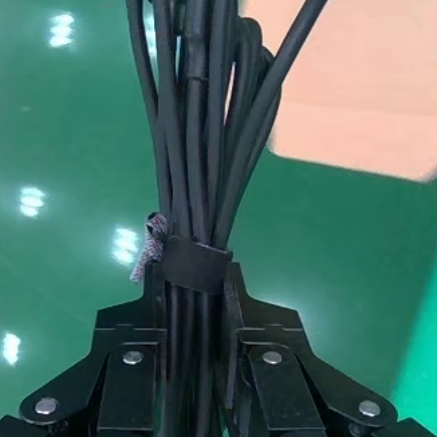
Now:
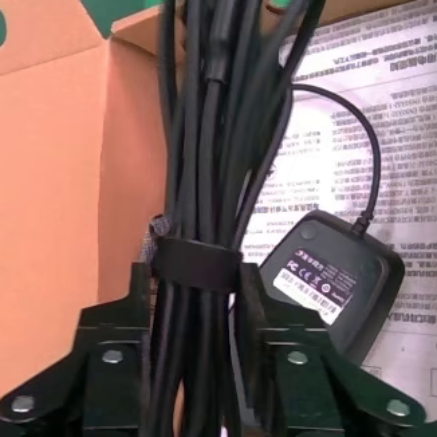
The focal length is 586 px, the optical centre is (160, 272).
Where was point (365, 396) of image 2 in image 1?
on the gripper
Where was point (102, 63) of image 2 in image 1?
out of view
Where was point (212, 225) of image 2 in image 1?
moved
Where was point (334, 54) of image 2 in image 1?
out of view
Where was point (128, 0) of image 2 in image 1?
out of view
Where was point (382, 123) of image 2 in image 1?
out of view
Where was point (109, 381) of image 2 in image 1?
on the gripper
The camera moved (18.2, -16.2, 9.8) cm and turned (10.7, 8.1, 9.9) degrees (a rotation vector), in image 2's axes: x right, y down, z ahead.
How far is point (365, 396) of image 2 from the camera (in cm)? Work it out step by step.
In image 1: it moves with the camera, so can't triangulate
Estimated depth ≈ 11.2 cm
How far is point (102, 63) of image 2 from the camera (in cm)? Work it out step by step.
In image 1: out of view, so can't triangulate
Estimated depth ≈ 29.6 cm
